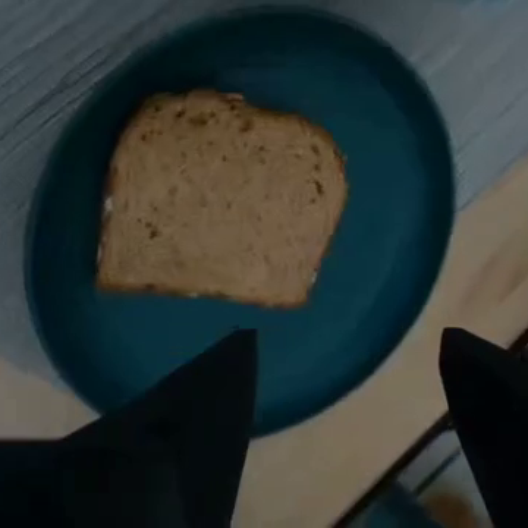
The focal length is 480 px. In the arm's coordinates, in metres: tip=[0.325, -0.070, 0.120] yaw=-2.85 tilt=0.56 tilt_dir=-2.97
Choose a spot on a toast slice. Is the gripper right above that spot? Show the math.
Toast slice: pixel (226, 192)
Going straight down, the gripper lands at: (188, 217)
Offset right in the picture ≈ 0.018 m
Offset up in the picture ≈ 0.009 m
Picture right, in the arm's axes = (cos(yaw), sin(yaw)) = (cos(-2.85), sin(-2.85)) = (-0.958, -0.287)
Picture up, in the arm's axes = (-sin(yaw), cos(yaw)) = (0.287, -0.958)
Move = offset right × picture right + offset up × picture up = 0.018 × (-0.958, -0.287) + 0.009 × (0.287, -0.958) = (-0.015, -0.014) m
Goal = tip + move = (0.325, -0.070) + (-0.015, -0.014) = (0.310, -0.084) m
Distance to move = √((-0.015)² + (-0.014)²) = 0.021 m
Lined up (within 0.02 m)? 0.021 ≥ 0.02, so no
